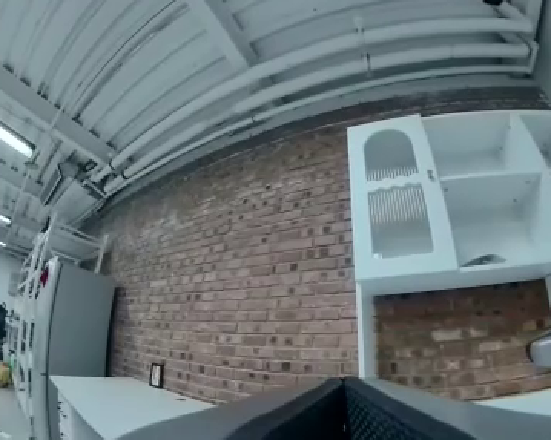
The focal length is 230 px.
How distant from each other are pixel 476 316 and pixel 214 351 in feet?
4.260

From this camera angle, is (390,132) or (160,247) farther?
(160,247)

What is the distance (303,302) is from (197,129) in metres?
1.522

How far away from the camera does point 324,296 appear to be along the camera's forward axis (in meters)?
0.984

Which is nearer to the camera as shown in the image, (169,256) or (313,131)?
(313,131)

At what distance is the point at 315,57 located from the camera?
1.246m

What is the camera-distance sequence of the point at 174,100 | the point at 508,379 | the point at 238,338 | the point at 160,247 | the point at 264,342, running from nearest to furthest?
the point at 508,379 → the point at 264,342 → the point at 238,338 → the point at 160,247 → the point at 174,100

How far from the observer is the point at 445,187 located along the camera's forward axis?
66.4 centimetres

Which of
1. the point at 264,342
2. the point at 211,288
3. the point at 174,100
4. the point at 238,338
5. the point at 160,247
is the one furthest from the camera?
the point at 174,100

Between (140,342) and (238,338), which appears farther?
(140,342)

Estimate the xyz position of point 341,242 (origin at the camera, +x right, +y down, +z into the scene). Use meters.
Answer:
(0.308, 0.104, 1.066)

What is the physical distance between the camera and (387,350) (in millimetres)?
731

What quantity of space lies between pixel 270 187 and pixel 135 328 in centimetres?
147.1

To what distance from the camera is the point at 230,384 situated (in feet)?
3.354

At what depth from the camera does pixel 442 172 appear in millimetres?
895

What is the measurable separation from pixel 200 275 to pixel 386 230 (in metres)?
1.193

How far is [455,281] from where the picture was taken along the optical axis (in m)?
0.571

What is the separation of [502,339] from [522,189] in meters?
0.595

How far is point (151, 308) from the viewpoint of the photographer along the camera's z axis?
161.5 cm

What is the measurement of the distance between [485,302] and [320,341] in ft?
2.371

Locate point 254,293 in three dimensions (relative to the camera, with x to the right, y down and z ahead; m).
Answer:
(-0.123, 0.378, 1.192)

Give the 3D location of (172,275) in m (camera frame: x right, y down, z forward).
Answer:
(-0.735, 0.361, 1.622)

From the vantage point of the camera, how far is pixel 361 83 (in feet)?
4.378
